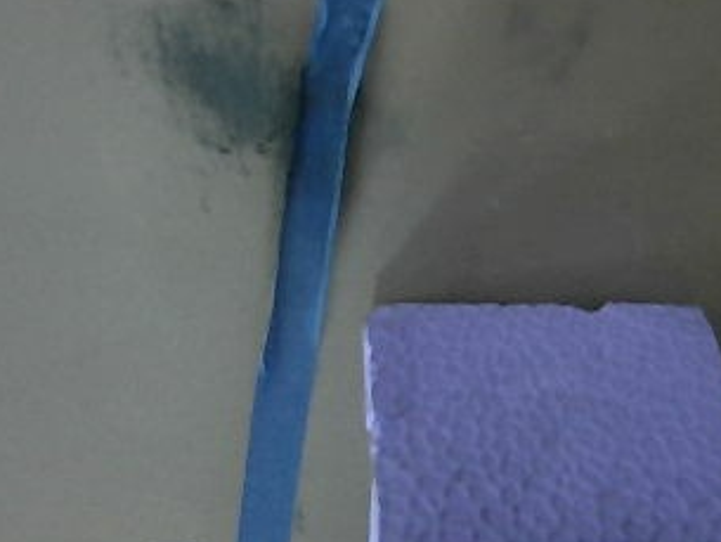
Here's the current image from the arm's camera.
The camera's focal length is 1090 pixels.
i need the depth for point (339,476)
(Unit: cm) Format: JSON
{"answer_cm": 21.4}
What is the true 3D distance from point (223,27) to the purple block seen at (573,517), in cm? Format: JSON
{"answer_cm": 8.8}
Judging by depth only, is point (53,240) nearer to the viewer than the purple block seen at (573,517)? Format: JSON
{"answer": false}
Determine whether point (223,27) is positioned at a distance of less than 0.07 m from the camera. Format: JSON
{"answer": false}
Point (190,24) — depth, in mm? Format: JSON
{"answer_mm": 168}
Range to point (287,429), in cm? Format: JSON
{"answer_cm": 20.8}
